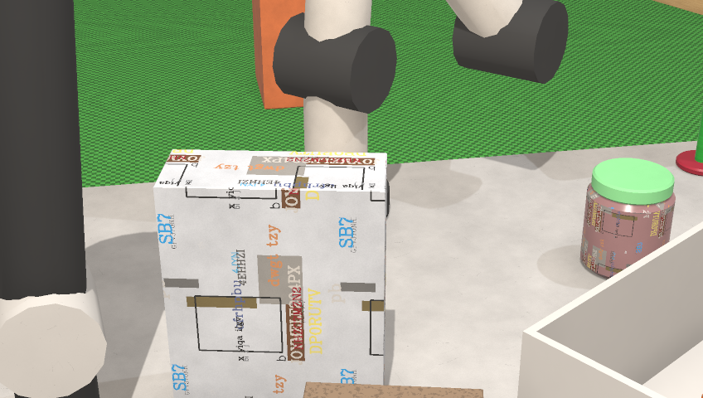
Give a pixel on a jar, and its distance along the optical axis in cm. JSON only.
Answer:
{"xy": [626, 214], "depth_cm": 93.5}

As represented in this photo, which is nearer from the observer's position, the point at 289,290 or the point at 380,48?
the point at 289,290

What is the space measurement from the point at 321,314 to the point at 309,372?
0.051 m

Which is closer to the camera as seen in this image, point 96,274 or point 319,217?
point 319,217

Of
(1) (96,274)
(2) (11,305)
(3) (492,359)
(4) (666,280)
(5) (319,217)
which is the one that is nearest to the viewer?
(2) (11,305)

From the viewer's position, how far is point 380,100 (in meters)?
1.025

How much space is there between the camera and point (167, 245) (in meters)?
0.732

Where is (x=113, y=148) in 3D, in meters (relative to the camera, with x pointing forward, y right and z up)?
(3.226, -0.723, 0.155)

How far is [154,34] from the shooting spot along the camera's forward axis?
4231 millimetres

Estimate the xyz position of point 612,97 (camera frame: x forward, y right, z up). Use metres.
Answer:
(3.588, 0.882, 0.344)

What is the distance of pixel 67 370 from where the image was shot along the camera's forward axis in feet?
2.103

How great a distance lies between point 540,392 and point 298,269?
18.4 cm

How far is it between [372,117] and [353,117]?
2425 millimetres

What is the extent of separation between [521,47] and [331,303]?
0.399m

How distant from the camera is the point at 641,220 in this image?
0.935m

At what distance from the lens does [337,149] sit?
3.383ft

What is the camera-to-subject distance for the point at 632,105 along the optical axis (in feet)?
11.548

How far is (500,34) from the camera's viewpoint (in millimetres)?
1036
